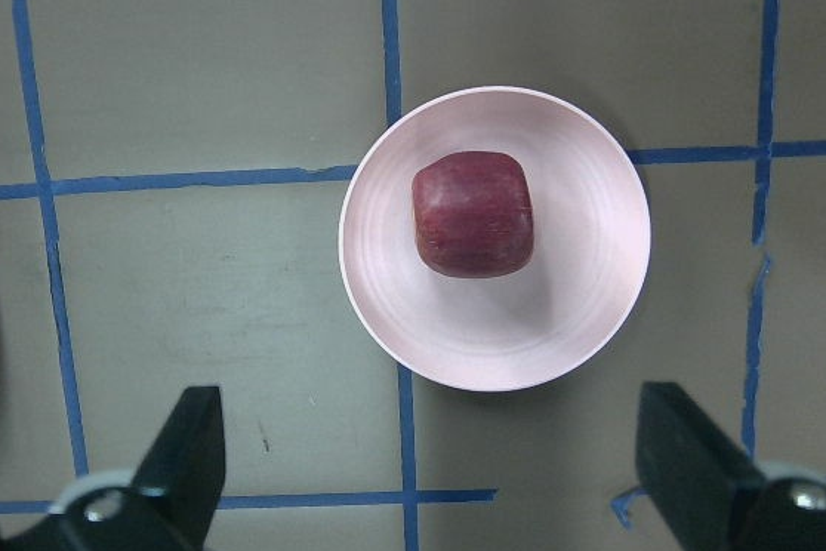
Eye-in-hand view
Robot, how far forward along the gripper's axis is the plate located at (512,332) from your fingertips?

~29.8 cm.

How much do the fingers need to go left or right to get in line with the plate?

7.2 cm to the right.

